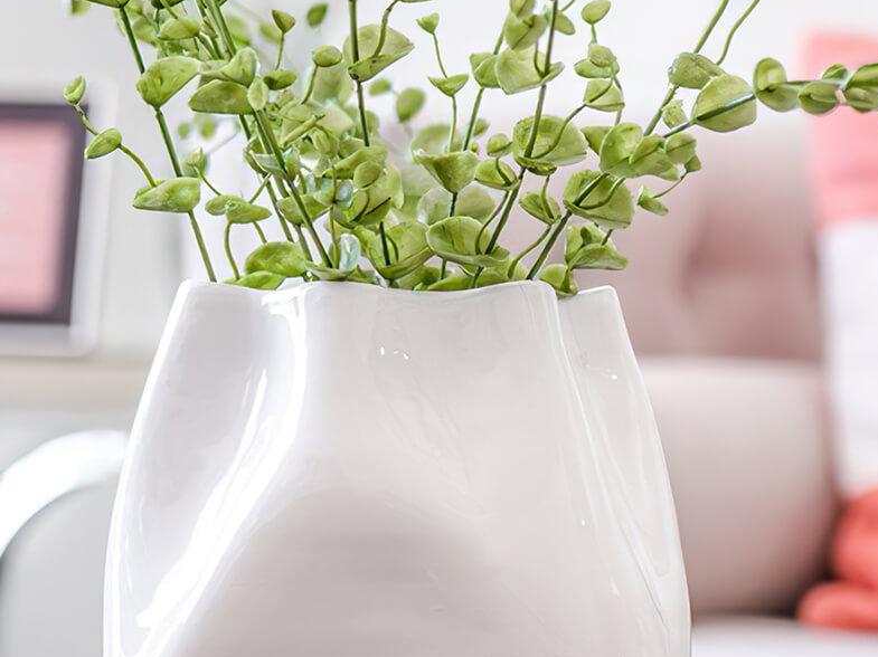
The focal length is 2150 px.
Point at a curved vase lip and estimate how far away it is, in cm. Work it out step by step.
Position in the image: (362, 286)
Edge pixels: (177, 286), (616, 295)
Size in pixels = sqrt((616 - 177)**2 + (295 - 286)**2) = 439 px
Actual size ~ 15.0 cm
Depth = focal length * actual size / size in pixels = 2150 * 15.0 / 439 = 73.5 cm
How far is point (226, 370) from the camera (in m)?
0.732
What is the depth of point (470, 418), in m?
0.724
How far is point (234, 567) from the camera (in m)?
0.700
